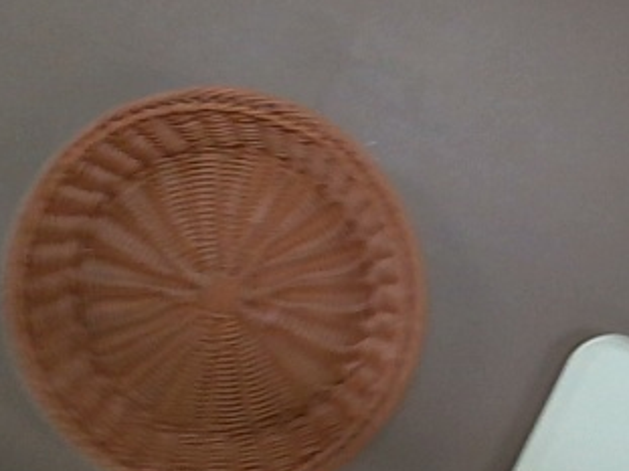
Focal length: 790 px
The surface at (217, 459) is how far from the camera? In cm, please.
Approximately 57.8 centimetres.
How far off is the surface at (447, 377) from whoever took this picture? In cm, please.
Approximately 59.8 centimetres.
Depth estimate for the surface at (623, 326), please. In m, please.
Approximately 0.590 metres.
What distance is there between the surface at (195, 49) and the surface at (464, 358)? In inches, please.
Approximately 12.2 inches.
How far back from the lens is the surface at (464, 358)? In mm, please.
Approximately 597 millimetres.
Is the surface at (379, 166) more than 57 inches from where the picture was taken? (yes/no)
No.
